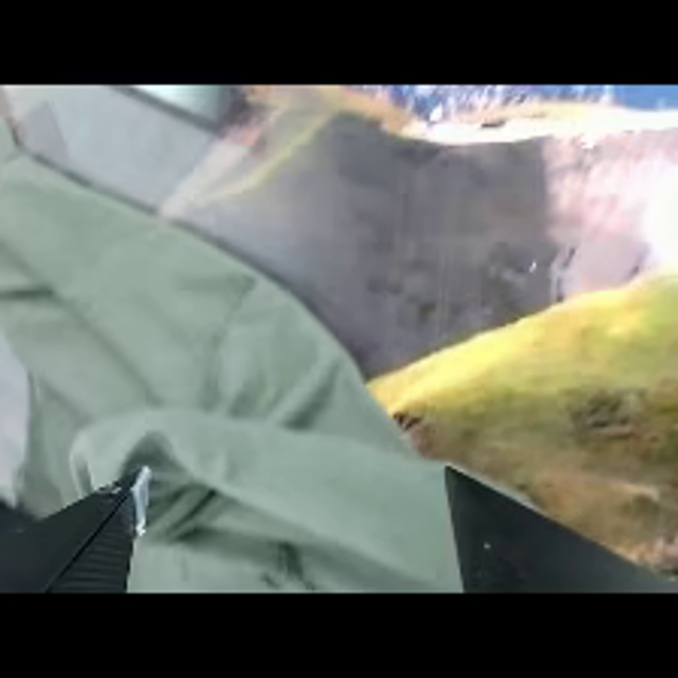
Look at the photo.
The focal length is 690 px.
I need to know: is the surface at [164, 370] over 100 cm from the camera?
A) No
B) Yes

A) No

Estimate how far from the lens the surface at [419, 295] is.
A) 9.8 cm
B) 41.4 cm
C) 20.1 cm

B) 41.4 cm

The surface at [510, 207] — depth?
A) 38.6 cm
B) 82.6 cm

A) 38.6 cm

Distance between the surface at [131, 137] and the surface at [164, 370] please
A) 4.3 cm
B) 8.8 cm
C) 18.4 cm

C) 18.4 cm

